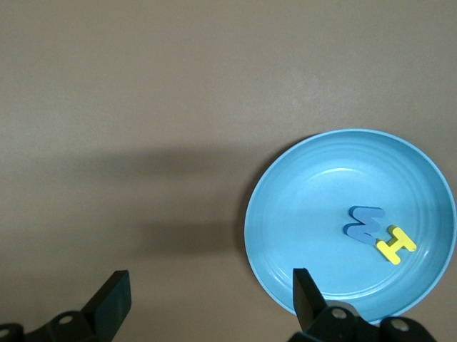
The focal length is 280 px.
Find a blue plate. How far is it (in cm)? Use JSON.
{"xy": [335, 171], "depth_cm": 27.1}
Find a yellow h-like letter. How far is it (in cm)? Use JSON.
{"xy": [400, 240], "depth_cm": 27.1}
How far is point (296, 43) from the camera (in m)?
0.265
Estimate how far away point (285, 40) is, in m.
0.265
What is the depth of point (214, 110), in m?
0.277
